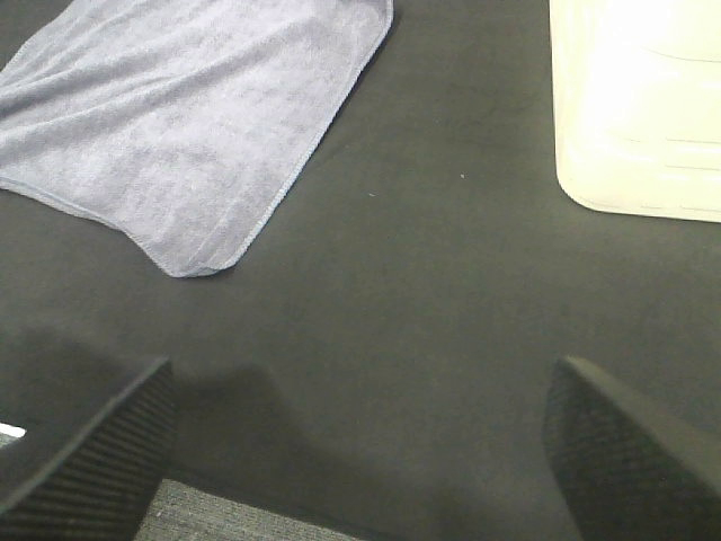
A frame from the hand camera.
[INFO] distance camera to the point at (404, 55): 49.8 centimetres.
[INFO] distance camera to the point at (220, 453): 32.7 centimetres.
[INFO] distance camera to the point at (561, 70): 45.0 centimetres.
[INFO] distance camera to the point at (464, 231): 39.8 centimetres.
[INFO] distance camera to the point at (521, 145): 43.7 centimetres.
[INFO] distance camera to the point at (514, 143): 43.8 centimetres.
